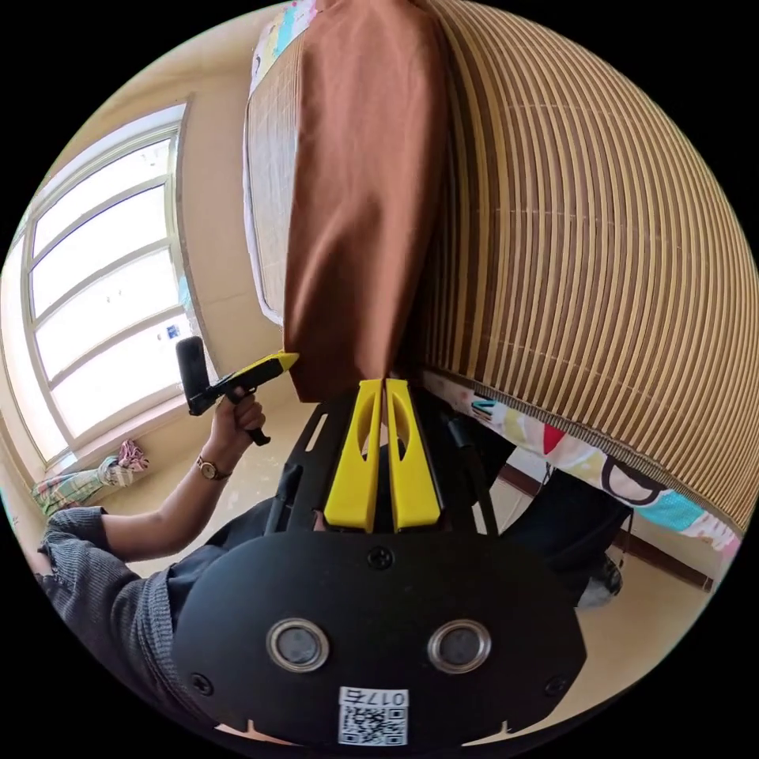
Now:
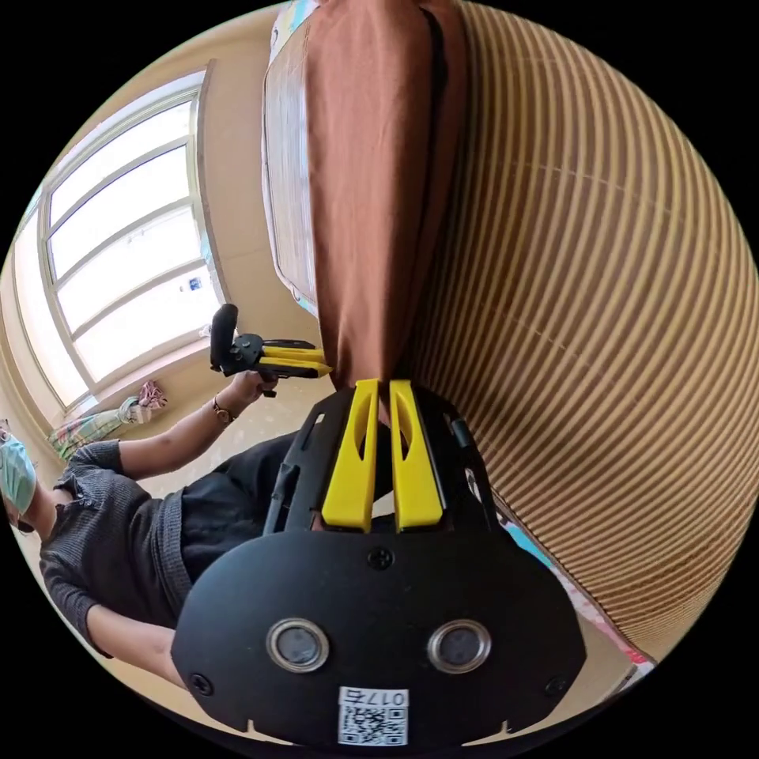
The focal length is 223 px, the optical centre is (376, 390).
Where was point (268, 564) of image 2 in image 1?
on the gripper
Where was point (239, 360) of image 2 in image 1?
moved
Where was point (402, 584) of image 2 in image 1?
on the gripper
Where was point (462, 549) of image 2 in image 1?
on the gripper
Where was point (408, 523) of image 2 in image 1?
on the gripper
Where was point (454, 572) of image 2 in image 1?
on the gripper
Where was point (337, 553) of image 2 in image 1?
on the gripper
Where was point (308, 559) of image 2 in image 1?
on the gripper
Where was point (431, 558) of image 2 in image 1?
on the gripper
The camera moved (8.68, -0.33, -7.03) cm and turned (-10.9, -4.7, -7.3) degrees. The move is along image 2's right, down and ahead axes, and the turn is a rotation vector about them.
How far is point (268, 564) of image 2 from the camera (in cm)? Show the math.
In image 1: it moves with the camera, so can't triangulate
Estimated depth ~ 4.1 cm
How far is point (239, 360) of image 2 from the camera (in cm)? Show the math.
In image 1: it moved, so can't triangulate
Estimated depth ~ 27.4 cm
